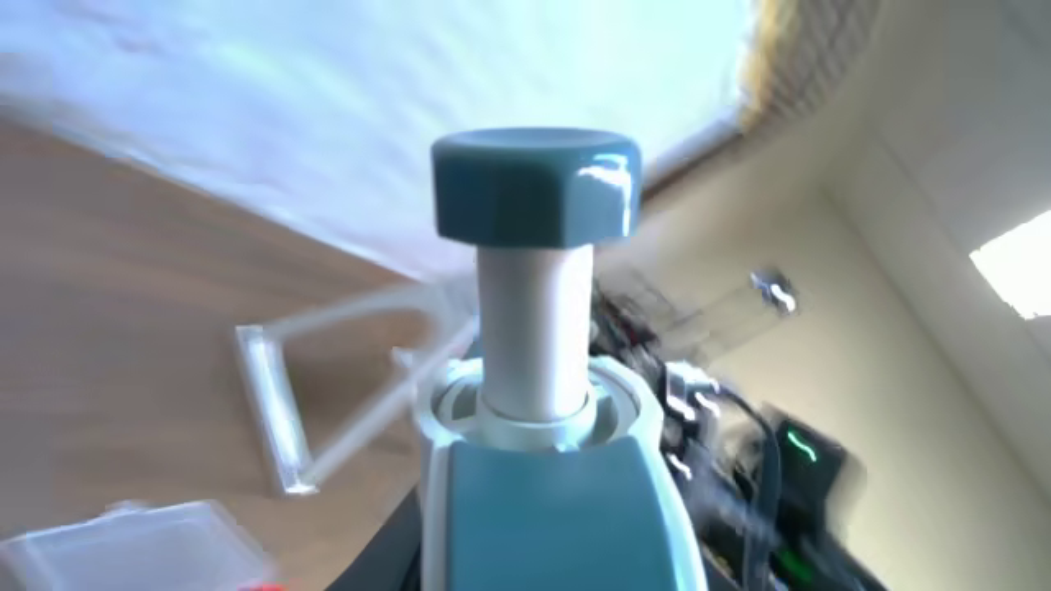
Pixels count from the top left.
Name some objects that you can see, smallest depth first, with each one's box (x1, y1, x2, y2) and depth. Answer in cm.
1. clear plastic container: [0, 501, 276, 591], 37.9 cm
2. white plastic frame: [236, 276, 478, 496], 50.9 cm

